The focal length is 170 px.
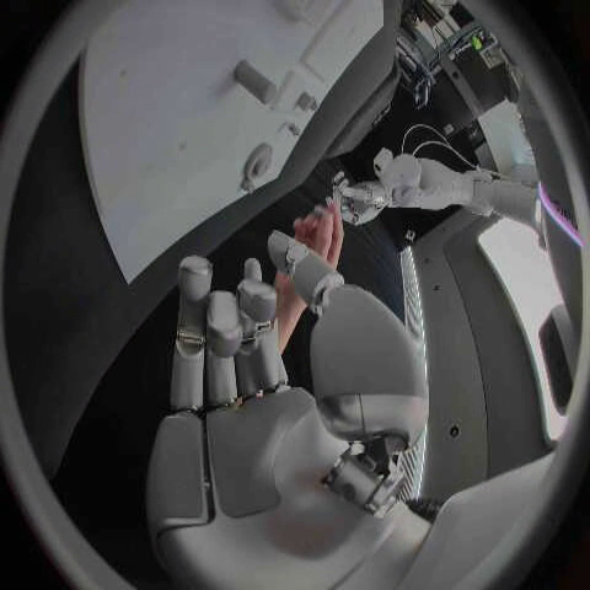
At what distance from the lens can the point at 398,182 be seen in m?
0.30

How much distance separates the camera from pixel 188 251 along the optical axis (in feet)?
0.88

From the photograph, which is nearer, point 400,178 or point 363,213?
point 400,178

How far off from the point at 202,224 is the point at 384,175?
1.317 feet

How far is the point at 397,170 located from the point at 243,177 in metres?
0.34

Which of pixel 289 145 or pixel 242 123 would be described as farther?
pixel 289 145

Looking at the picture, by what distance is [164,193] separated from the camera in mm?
125

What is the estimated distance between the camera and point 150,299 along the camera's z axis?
0.24 meters

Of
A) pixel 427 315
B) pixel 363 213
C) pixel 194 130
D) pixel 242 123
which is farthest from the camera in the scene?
pixel 427 315

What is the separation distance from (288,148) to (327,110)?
143mm

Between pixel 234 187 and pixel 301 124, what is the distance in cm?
18.1

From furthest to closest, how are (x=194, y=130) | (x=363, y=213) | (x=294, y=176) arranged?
(x=294, y=176)
(x=363, y=213)
(x=194, y=130)

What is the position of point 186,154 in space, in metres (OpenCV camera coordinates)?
(-0.099, -0.106, 0.116)

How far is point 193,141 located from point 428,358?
2.41 metres

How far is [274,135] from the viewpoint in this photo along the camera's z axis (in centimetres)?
23.7

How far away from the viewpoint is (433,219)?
227.8 centimetres

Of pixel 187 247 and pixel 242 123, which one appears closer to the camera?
pixel 242 123

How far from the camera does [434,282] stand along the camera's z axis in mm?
1928

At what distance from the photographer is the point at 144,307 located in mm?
228

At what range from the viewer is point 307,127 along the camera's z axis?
1.018 feet

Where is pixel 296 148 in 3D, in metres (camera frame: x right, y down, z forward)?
(0.014, -0.298, 0.360)

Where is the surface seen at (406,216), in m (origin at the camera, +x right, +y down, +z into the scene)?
(2.121, -1.142, 2.504)

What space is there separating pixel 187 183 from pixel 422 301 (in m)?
2.75
